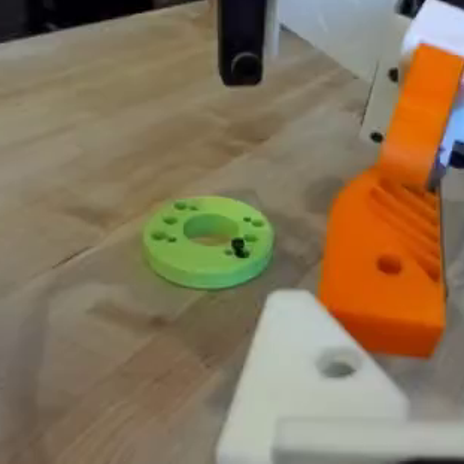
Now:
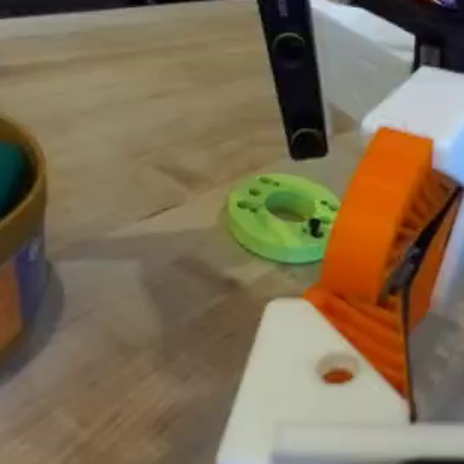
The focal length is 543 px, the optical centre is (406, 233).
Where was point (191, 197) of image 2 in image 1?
[103, 236]
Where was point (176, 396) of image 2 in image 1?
[109, 453]
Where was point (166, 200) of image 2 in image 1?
[75, 244]
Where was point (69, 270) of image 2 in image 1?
out of view
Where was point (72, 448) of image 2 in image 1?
out of view
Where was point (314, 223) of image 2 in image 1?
[237, 243]
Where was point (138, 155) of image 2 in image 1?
[38, 201]
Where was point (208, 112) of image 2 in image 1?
[112, 142]
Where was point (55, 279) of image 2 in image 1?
out of view
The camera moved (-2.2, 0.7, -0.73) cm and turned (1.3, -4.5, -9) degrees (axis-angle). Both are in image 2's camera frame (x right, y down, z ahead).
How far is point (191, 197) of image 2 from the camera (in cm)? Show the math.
In image 1: (103, 236)
Lens distortion: small
Without the rotation = (103, 236) rotated by (-1.3, 4.5, 9) degrees = (159, 206)
Shift in x = 159 - 191 = -32 px
Pixels from centre = 159 - 406 = -247 px
Depth = (focal length × move right - pixels from centre × move ahead) / shift = (543 × (-2.2) - (-247) × (-0.73)) / (-32) = (-1194.6 - 180.31) / (-32) = -1374.91 / (-32) = 43.0 cm
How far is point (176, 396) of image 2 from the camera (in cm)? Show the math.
In image 1: (109, 453)
Lens distortion: small
Without the rotation = (109, 453) rotated by (-1.3, 4.5, 9) degrees = (130, 414)
Shift in x = 130 - 176 = -46 px
Pixels from centre = 130 - 406 = -276 px
Depth = (focal length × move right - pixels from centre × move ahead) / shift = (543 × (-2.2) - (-276) × (-0.73)) / (-46) = (-1194.6 - 201.48) / (-46) = -1396.08 / (-46) = 30.3 cm
